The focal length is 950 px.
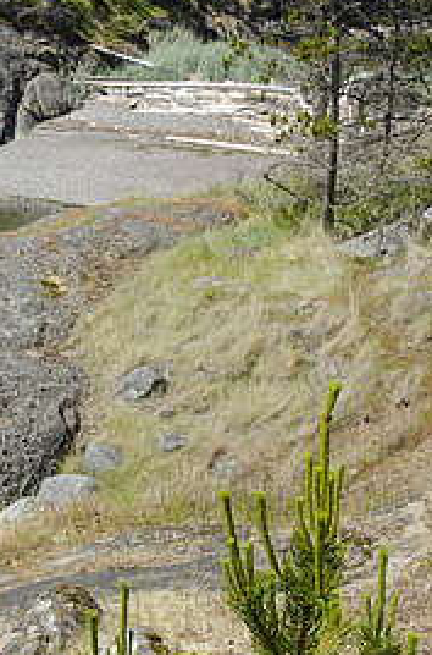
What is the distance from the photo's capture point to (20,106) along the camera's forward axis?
89.4ft

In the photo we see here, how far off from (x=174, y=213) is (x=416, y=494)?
7763 millimetres

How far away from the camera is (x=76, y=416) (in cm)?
948

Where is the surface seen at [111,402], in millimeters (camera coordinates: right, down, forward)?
(-1067, 745, 9649)

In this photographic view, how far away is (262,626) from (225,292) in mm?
8339

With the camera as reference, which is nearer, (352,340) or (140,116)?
(352,340)

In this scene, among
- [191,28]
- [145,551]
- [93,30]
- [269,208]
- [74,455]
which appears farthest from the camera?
[191,28]

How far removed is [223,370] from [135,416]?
0.98m

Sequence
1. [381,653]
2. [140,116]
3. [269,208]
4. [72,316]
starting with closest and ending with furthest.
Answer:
[381,653], [72,316], [269,208], [140,116]

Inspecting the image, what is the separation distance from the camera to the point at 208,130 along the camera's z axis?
25261mm

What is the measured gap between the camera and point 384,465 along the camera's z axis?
7669 mm

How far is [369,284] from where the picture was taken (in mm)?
10213

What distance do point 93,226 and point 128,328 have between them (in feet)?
9.99

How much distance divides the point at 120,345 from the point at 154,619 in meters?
5.43

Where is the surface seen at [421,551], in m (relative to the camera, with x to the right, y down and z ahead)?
(1.10, 1.20, 5.47)

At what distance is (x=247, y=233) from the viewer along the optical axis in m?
13.0

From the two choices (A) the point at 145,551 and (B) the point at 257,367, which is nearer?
(A) the point at 145,551

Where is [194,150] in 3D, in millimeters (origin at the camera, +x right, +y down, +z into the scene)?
(-560, -4531, 24101)

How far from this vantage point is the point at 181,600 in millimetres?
5371

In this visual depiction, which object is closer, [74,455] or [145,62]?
[74,455]

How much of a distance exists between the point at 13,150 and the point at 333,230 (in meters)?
14.9

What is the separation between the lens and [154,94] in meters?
28.0

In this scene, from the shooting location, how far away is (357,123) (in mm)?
12929
